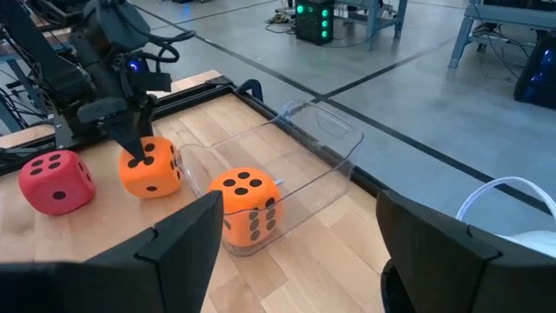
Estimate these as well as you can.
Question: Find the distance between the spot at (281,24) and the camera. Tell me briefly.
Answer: Estimated at 14.1 ft.

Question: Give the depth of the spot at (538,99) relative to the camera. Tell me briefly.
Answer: The depth is 7.1 ft.

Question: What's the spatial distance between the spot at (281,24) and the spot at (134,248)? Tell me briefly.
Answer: Roughly 15.3 ft in a straight line.

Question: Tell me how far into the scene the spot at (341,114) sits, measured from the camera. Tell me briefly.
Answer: Approximately 7.4 ft.

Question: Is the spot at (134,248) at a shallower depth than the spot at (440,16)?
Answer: Yes.

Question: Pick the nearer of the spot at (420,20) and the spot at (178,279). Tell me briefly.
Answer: The spot at (178,279) sits closer.

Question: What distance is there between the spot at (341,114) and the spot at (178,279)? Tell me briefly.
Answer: Best guess: 7.5 ft.

